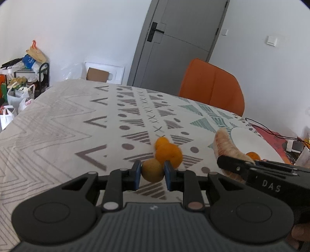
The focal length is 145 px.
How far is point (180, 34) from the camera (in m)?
1.334
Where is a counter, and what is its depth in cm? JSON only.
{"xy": [57, 120], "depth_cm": 21.0}
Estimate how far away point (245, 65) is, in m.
1.007
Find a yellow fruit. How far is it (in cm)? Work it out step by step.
Location: (152, 170)
Edges: (152, 158), (152, 183)
Apparent size = 183 - 158 = 25 px
Actual size ≈ 2.4 cm
Distance = focal length × actual size / apparent size = 145 × 2.4 / 25 = 13.9 cm
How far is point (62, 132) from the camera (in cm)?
19.1
